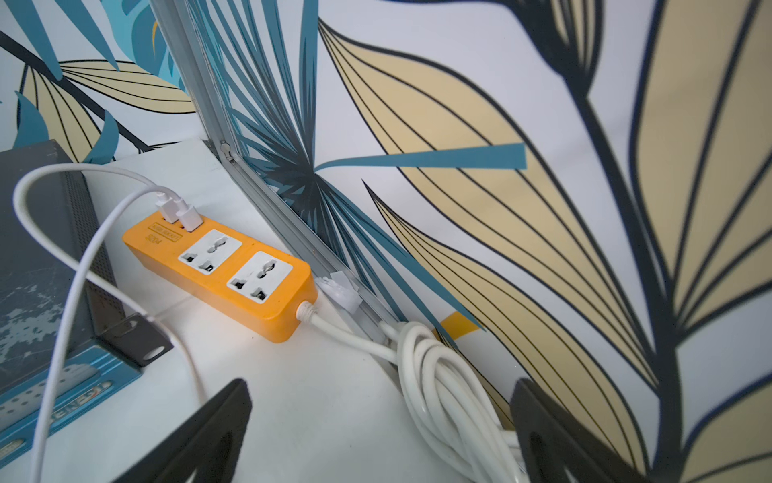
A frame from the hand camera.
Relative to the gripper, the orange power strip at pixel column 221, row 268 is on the left.
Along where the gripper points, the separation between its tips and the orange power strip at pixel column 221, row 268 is 10.7 cm.
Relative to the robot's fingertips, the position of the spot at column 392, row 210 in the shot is higher.
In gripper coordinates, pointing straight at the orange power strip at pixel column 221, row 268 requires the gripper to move down.
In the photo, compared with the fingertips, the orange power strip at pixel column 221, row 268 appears higher.
